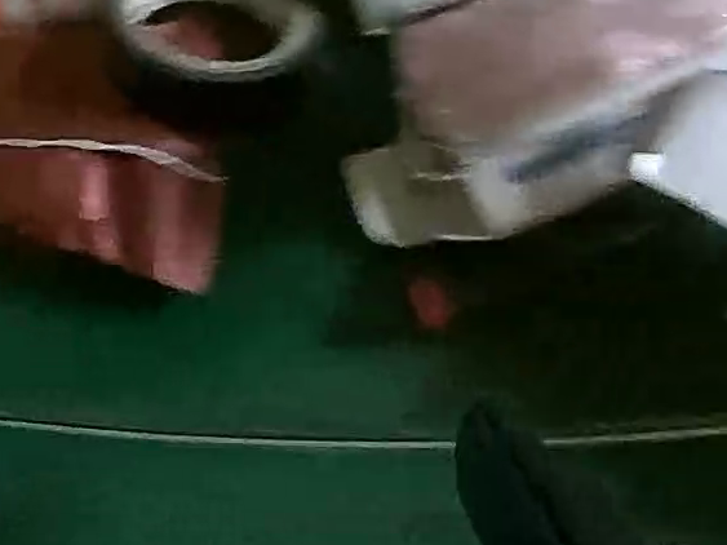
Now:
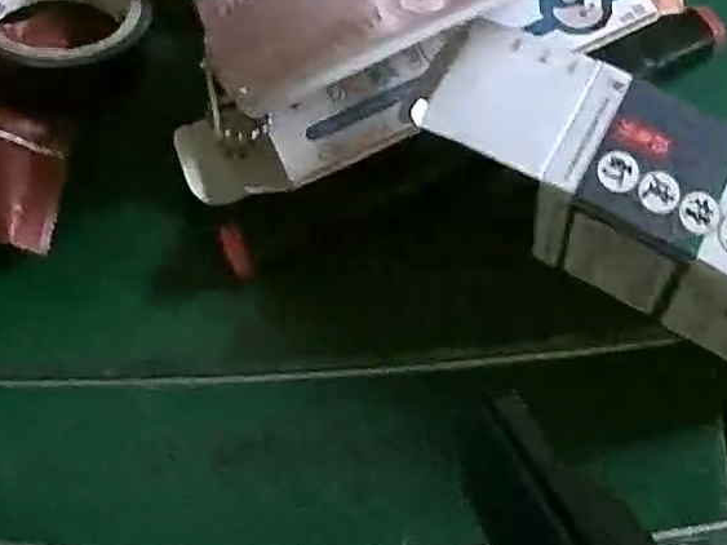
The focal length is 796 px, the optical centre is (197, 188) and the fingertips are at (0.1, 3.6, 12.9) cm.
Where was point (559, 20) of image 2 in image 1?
out of view
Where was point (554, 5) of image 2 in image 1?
out of view
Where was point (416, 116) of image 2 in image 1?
[636, 170]
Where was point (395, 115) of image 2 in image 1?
[605, 164]
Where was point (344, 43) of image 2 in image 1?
[580, 85]
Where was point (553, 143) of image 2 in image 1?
out of view
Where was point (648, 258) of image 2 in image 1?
out of view
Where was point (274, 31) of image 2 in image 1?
[501, 66]
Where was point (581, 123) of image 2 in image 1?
out of view
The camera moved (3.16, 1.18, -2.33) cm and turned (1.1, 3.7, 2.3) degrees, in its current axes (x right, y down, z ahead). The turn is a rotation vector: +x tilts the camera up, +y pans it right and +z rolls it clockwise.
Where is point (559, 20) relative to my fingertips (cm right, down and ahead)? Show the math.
Same point in image 1: out of view, so can't triangulate
Estimated depth ≈ 18.8 cm
Right of the camera ≈ 9.4 cm
Down from the camera ≈ -4.4 cm
From the fingertips = (right, down, depth) − fingertips = (9.4, -4.4, 18.8) − (0.1, 3.6, 12.9) = (9.3, -8.0, 5.9) cm
Would closing now pinch that exact spot? no
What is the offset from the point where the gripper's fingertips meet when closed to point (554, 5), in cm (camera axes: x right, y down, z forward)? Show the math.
Same point in image 1: out of view, so can't triangulate
Estimated depth ≈ 19.1 cm
Right of the camera ≈ 9.4 cm
Down from the camera ≈ -4.8 cm
From the fingertips = (right, down, depth) − fingertips = (9.4, -4.8, 19.1) − (0.1, 3.6, 12.9) = (9.3, -8.4, 6.2) cm
Would closing now pinch that exact spot? no
